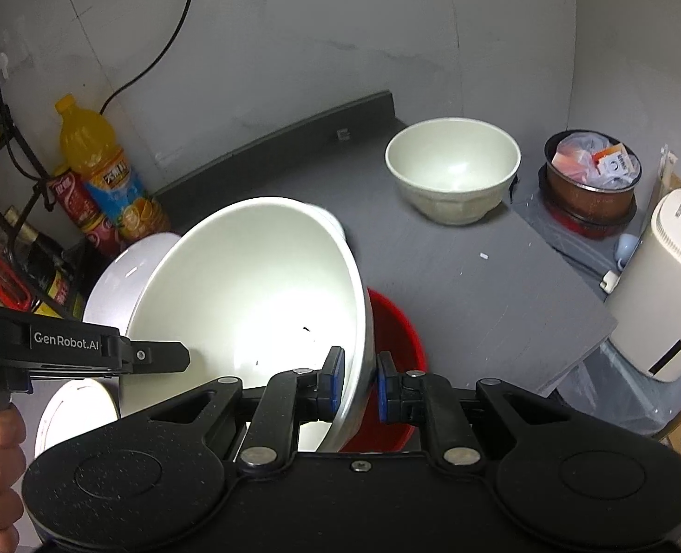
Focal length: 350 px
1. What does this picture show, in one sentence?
It shows a black gripper holding a cream-coloured bowl above a grey counter with other dishes and drinks around it.
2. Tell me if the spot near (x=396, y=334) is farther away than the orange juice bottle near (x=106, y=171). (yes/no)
No.
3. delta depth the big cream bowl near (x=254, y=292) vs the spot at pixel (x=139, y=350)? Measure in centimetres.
5.3 centimeters.
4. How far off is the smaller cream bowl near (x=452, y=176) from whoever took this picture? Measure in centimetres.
40.1 centimeters.
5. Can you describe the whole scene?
A black gripper is holding a tilted cream bowl over a grey counter, with something red behind it and another cream bowl standing further back. On the left are a bottle with an orange drink and some red cans, while on the right there is a brown container with plastic wrappers in it and a white appliance. A grey wall runs behind the counter.
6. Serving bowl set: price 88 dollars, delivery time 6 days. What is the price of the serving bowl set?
The serving bowl set costs 88 dollars.
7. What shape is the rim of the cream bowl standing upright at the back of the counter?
Round, like a circle
